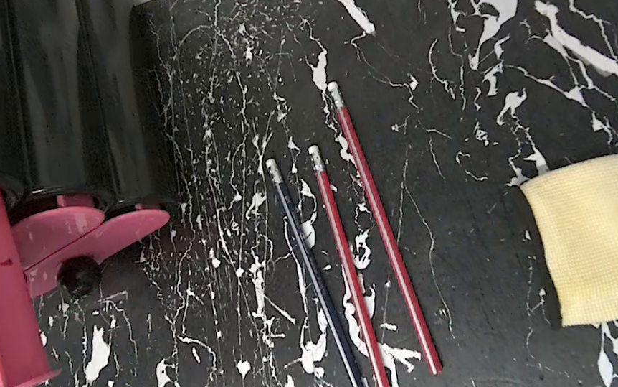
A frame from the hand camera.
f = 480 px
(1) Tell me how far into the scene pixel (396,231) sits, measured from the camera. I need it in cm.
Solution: 31.0 cm
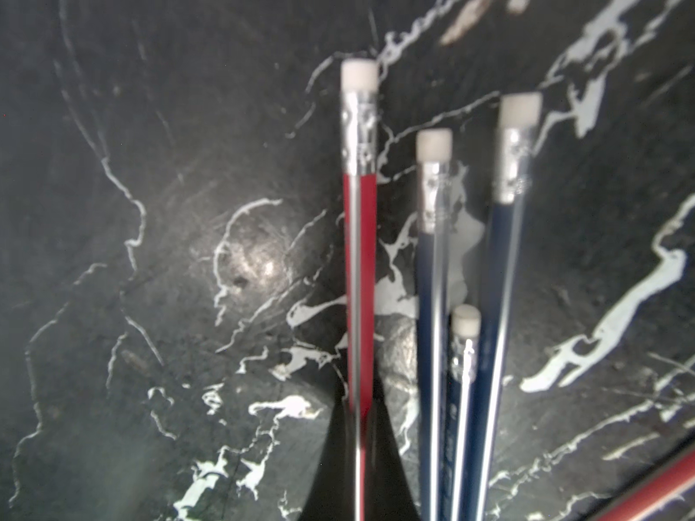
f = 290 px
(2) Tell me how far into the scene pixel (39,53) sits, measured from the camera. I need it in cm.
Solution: 5.5 cm
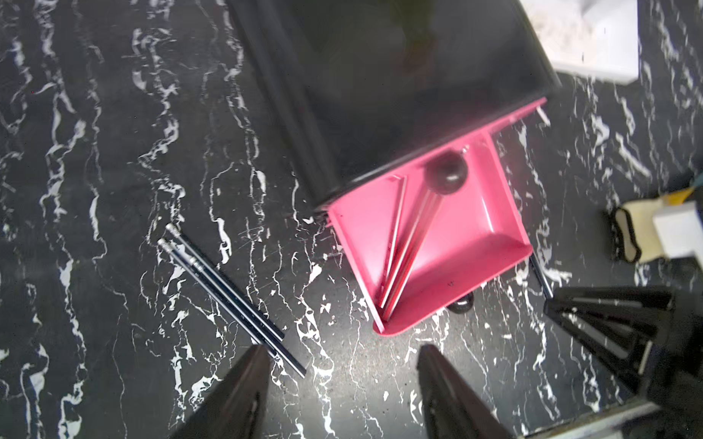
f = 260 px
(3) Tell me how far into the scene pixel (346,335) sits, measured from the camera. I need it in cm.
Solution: 31.6 cm
